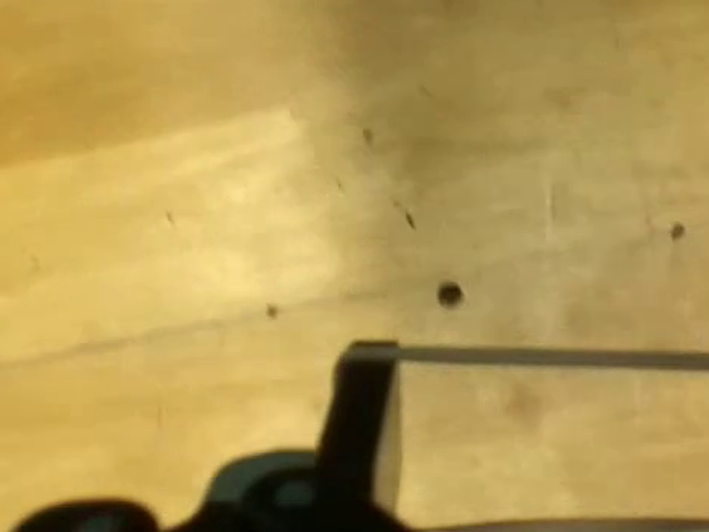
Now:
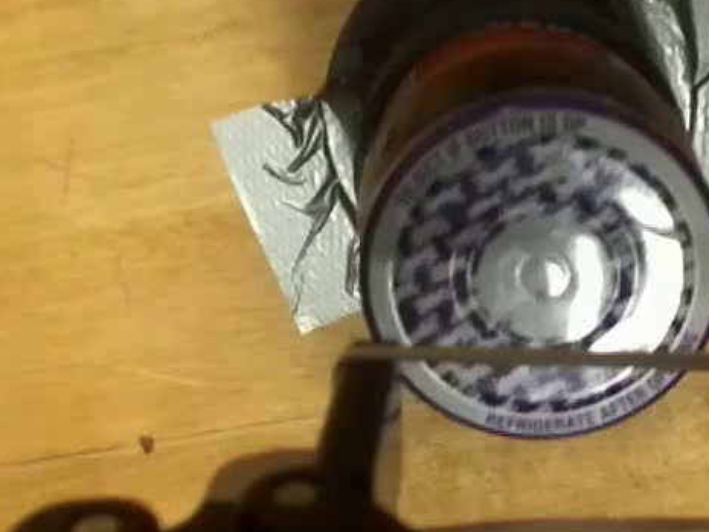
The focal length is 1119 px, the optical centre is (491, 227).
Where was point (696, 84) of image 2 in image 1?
out of view
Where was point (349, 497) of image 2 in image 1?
on the gripper
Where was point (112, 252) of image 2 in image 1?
out of view
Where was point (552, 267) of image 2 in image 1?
out of view
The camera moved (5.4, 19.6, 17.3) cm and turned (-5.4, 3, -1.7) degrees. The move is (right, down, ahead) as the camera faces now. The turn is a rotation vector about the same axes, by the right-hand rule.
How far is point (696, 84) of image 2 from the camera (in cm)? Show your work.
Match in image 1: out of view, so can't triangulate
Estimated depth ≈ 32.9 cm
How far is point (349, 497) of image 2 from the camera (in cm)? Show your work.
Match in image 1: it moves with the camera, so can't triangulate
Estimated depth ≈ 11.5 cm
